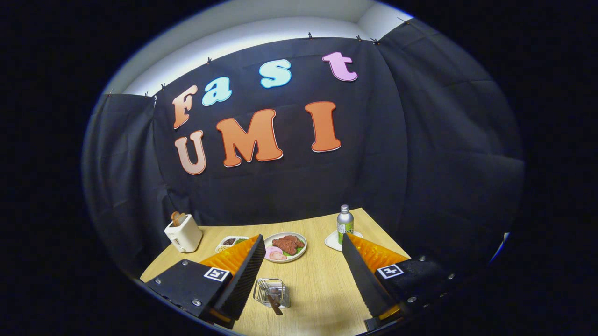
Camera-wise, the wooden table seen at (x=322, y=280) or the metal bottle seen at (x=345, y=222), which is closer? wooden table
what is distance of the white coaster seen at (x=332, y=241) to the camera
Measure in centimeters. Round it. 54
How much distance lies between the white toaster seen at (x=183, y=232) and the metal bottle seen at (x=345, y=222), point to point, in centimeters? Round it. 70
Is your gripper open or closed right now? Your gripper is open.
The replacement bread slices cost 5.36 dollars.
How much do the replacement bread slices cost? They cost 5.36 dollars.
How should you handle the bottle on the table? Grip it gently around its body and keep it upright so it doesn't tip over.
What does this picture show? A wooden table holds several items in front of a black curtain with large colourful letters on it, with your gripper's two fingers in the foreground.
